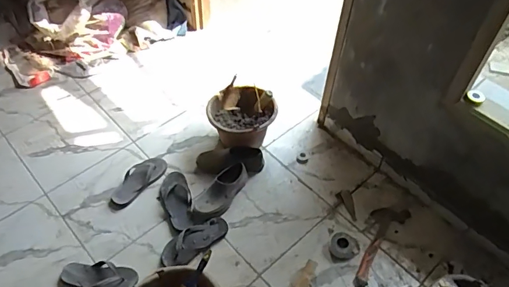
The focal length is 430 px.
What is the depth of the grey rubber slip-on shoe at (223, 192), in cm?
164.6
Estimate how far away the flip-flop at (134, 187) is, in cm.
170.3
